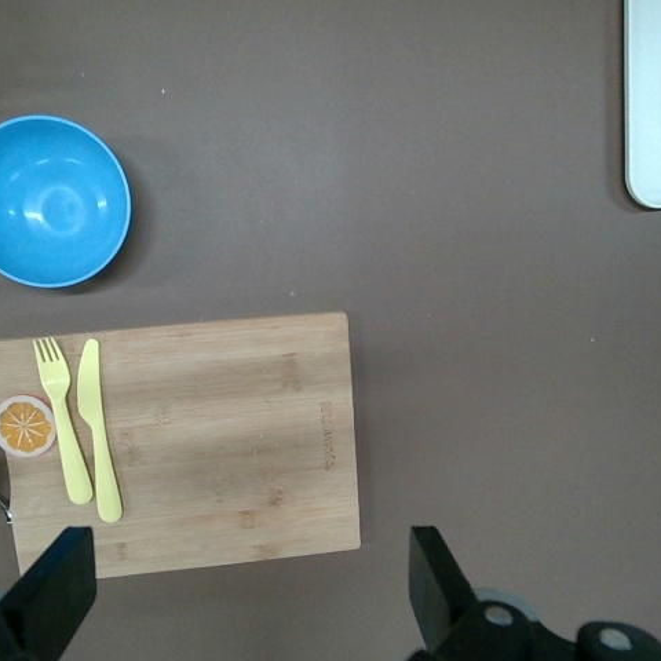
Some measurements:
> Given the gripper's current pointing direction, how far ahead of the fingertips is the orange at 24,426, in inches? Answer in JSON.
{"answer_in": 12.3}
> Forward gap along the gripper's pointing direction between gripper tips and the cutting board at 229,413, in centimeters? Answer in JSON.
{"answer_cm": 33.3}
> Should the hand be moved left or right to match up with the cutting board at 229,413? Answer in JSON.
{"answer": "left"}
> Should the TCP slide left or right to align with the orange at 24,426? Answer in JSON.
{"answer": "left"}
